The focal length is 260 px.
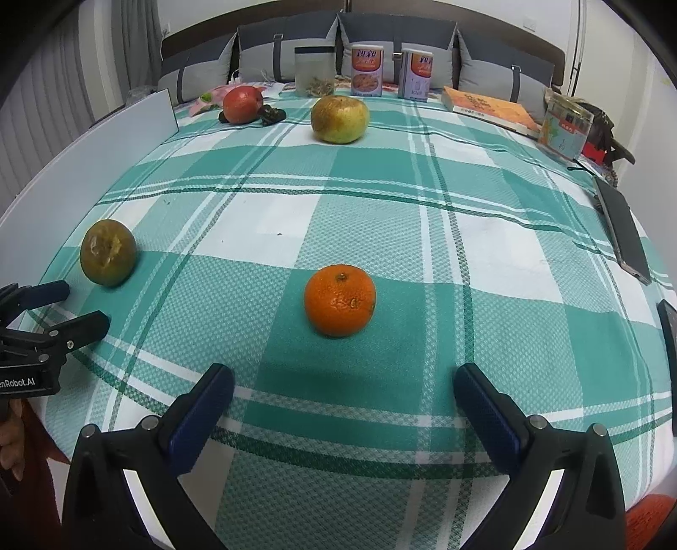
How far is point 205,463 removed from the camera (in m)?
0.082

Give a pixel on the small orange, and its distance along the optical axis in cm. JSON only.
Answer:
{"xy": [339, 299], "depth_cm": 10.6}

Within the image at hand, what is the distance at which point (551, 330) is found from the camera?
0.118 meters

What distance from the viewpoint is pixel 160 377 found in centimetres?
10.4

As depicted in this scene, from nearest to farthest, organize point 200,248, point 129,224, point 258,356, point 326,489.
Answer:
point 326,489 < point 258,356 < point 200,248 < point 129,224

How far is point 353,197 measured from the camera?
187mm

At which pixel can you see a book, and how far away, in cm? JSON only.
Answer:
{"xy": [491, 108], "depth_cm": 37.4}

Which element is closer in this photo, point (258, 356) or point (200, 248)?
point (258, 356)

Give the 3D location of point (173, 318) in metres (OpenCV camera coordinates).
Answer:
(-0.095, 0.016, 0.124)

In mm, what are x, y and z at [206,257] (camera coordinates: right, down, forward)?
(-88, -22, 152)

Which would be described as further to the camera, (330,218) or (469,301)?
(330,218)

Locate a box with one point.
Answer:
(565, 126)

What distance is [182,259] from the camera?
0.495 ft

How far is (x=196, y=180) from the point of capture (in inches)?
8.53

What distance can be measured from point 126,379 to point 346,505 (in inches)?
5.01

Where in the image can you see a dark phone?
(624,228)

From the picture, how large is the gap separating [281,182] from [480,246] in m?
0.165

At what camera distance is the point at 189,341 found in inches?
4.58

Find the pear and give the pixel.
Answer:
(108, 251)

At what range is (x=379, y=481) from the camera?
81mm

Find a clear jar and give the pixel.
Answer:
(315, 73)

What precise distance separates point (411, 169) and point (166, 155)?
34.6 cm

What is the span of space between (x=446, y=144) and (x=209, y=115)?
18.42 inches
